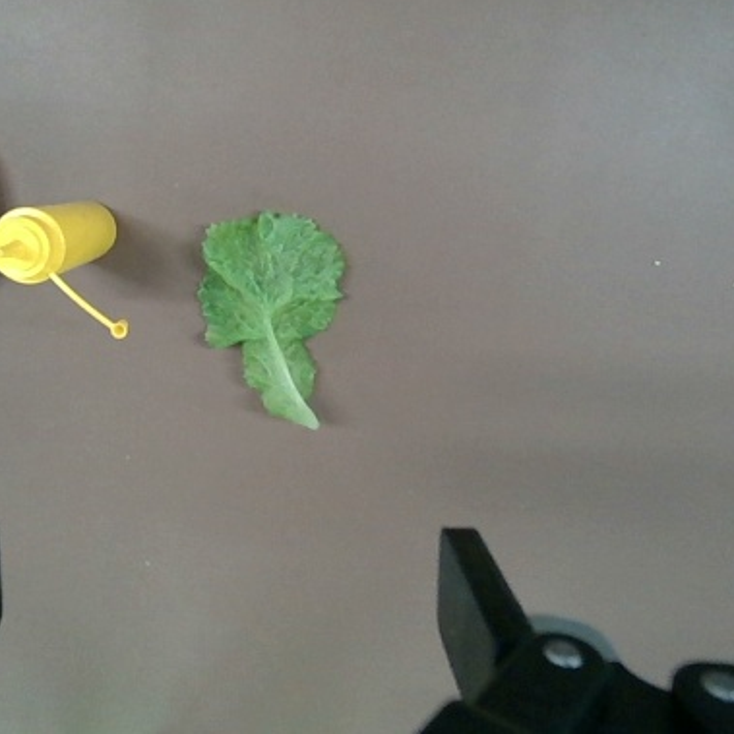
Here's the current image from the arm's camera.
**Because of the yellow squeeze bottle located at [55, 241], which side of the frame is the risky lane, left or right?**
left

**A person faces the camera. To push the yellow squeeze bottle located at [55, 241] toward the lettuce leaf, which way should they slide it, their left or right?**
left

